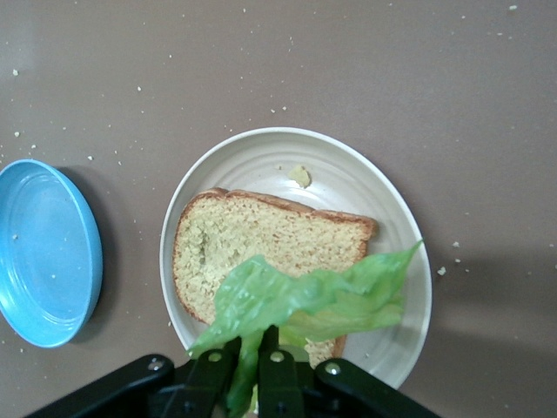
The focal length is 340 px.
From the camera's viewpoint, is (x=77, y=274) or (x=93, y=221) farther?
(x=77, y=274)

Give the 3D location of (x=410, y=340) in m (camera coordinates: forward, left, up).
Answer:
(0.192, -0.074, -0.074)

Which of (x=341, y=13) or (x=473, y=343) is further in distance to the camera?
(x=341, y=13)

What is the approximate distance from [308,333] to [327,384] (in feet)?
0.168

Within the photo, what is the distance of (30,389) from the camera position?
425mm

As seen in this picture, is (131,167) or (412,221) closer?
(412,221)

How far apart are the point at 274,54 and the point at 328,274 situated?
172 millimetres

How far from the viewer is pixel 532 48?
0.177 m

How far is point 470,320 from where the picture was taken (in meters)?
0.198

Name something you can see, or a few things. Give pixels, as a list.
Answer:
- bread slice [261, 248]

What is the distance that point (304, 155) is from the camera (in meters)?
0.227

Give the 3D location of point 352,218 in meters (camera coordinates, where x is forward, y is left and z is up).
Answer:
(0.204, -0.043, -0.005)

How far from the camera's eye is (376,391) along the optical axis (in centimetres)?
9.8

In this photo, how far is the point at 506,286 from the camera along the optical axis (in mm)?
189

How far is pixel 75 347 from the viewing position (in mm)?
377

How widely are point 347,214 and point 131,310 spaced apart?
24.4 centimetres

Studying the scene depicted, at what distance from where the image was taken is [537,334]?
0.184 m

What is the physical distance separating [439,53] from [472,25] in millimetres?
20
